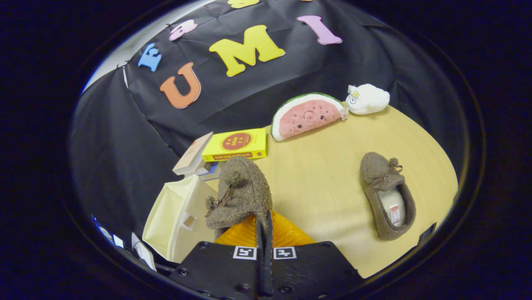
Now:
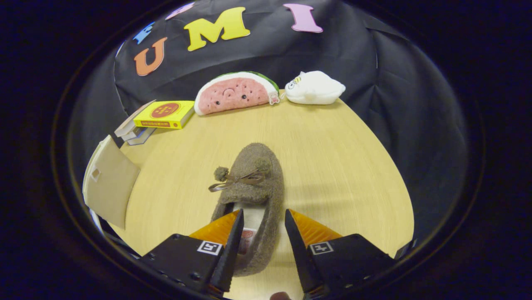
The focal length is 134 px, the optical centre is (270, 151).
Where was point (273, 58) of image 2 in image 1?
[315, 75]
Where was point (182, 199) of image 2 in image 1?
[321, 216]
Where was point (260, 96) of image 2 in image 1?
[334, 114]
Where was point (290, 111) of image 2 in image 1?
[359, 122]
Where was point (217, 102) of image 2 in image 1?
[299, 126]
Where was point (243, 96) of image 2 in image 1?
[322, 117]
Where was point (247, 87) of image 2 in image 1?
[322, 108]
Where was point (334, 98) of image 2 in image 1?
[386, 104]
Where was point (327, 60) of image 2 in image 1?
[355, 66]
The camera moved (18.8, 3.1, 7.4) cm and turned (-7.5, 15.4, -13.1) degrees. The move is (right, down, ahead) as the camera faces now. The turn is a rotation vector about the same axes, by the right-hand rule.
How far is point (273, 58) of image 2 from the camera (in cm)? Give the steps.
Same point in image 1: (315, 75)
Lens distortion: too large to triangulate
Depth ≈ 51.8 cm
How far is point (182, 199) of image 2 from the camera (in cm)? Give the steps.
Same point in image 1: (321, 216)
Lens distortion: too large to triangulate
Depth ≈ 21.7 cm
